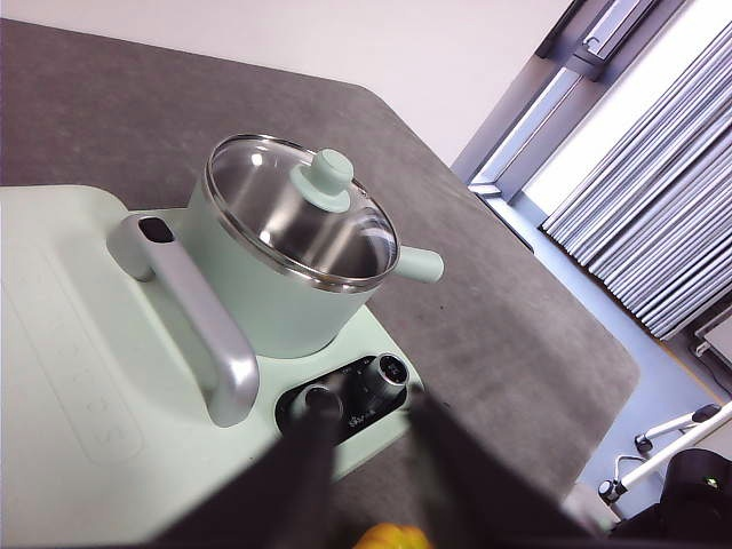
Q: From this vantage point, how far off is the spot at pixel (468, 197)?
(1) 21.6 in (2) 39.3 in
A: 2
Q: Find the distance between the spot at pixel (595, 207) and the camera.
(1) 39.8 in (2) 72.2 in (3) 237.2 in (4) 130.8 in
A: 4
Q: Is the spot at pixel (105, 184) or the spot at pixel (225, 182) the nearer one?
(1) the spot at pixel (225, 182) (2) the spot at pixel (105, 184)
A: 1
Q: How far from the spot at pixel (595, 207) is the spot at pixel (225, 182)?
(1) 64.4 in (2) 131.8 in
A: 2
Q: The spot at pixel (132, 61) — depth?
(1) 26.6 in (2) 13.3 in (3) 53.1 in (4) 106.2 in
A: 1
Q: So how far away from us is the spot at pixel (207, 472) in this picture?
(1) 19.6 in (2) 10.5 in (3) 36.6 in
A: 2
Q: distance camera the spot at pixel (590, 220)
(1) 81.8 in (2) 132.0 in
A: 2
